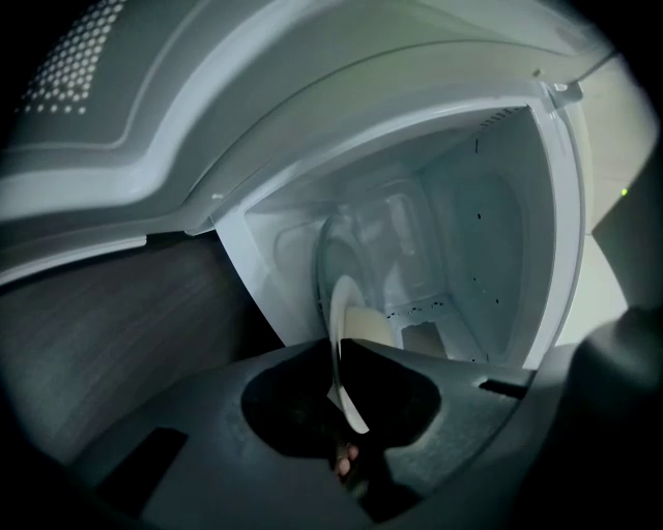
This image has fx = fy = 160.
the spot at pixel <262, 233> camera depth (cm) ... 10
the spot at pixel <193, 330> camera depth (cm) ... 7
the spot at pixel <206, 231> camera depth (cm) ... 9
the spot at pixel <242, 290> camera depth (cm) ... 12
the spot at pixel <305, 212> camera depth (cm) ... 16
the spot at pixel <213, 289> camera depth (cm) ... 10
